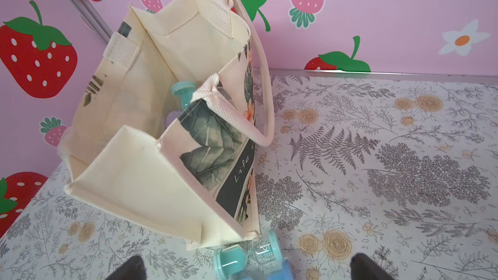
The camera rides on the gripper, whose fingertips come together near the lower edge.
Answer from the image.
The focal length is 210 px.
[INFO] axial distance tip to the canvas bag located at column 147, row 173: 4.7 in
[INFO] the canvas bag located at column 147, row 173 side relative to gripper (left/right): Left
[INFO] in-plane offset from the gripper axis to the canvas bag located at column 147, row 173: Left by 4.1 in, then down by 1.2 in
